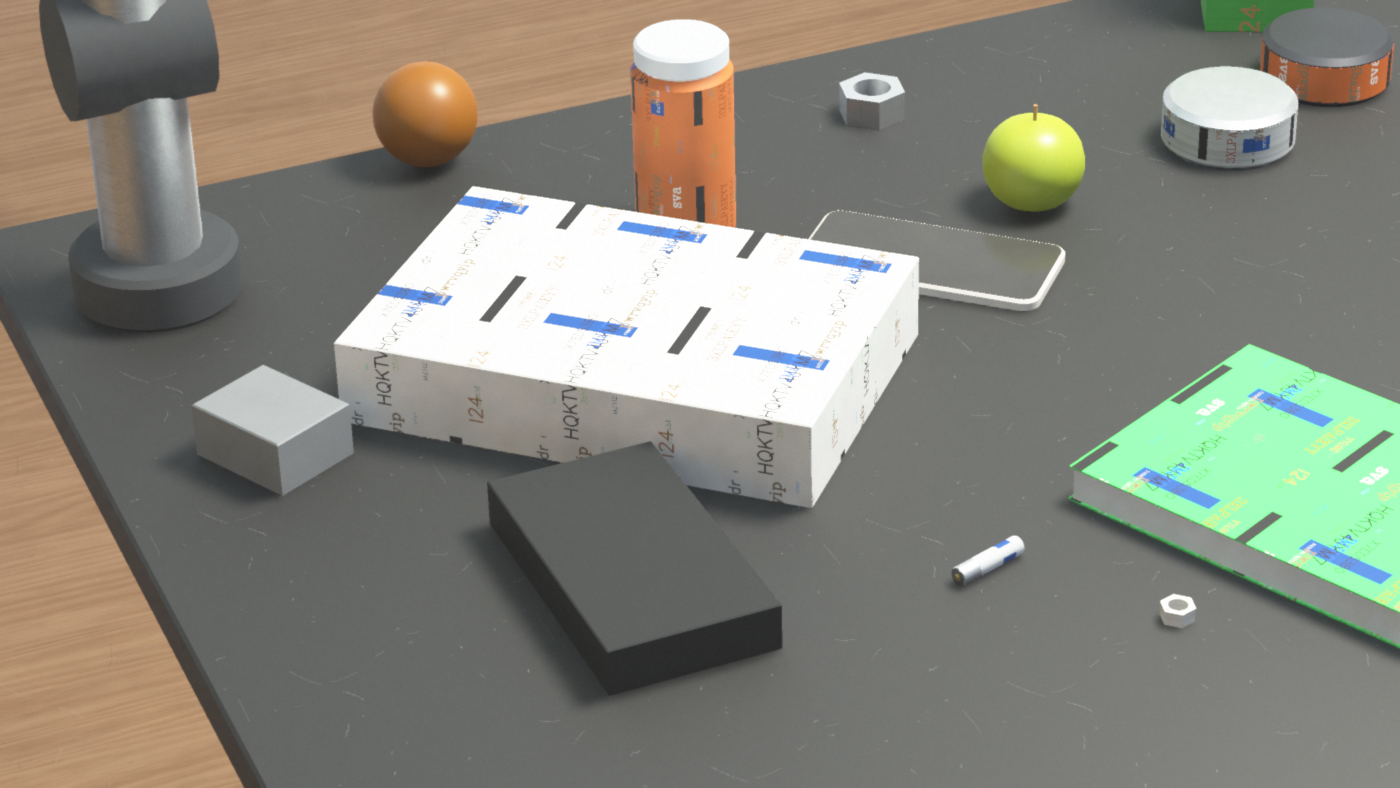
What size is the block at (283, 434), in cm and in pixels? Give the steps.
Real span ≈ 8.3 cm
Opposite edges: (203, 398), (339, 460)
Apparent span = √((339 - 203)² + (460 - 398)²) = 149 px
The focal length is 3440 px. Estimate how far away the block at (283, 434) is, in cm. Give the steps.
Depth = focal length × real span / apparent span = 3440 × 8.3 / 149 = 191.6 cm
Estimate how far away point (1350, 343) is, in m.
1.987
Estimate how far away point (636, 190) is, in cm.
209.2
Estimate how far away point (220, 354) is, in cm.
200.4
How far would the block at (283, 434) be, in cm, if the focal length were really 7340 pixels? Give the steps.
Depth = focal length × real span / apparent span = 7340 × 8.3 / 149 = 408.9 cm
